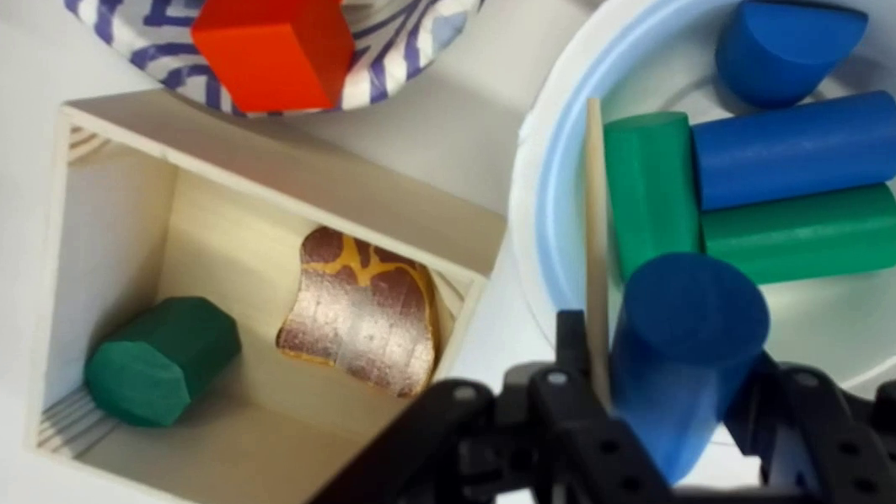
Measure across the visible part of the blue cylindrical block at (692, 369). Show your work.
True span ≈ 3.0 cm
Edges: (617, 324), (734, 395)
Span in the image = √((734 − 617)² + (395 − 324)²) = 137 px
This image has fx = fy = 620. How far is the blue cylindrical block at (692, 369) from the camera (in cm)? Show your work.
Distance from the camera = focal length × true span / span in the image = 620 × 3.0 / 137 = 13.6 cm
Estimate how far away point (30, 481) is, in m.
0.31
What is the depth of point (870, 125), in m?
0.19
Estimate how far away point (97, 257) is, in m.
0.22
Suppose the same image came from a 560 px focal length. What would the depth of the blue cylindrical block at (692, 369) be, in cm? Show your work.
Distance from the camera = focal length × true span / span in the image = 560 × 3.0 / 137 = 12.3 cm
